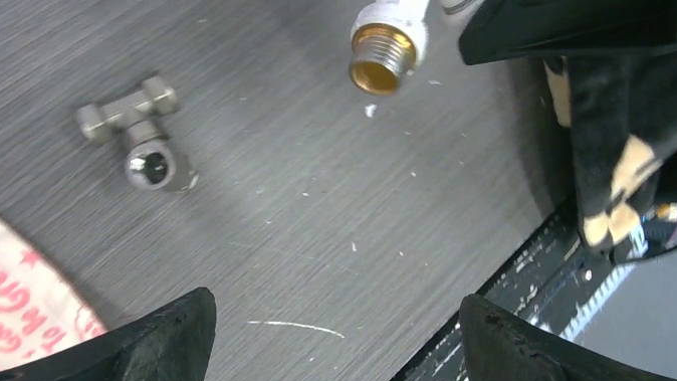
If every pixel's x were replaced by width minus x, which side would the pink printed cloth at (4, 314) land on, left or right?
=> right
Which edge of the dark grey fitting at (158, 168), left or right as the camera sees it, should a person grab to hold it at the end nearest the gripper?
=> right
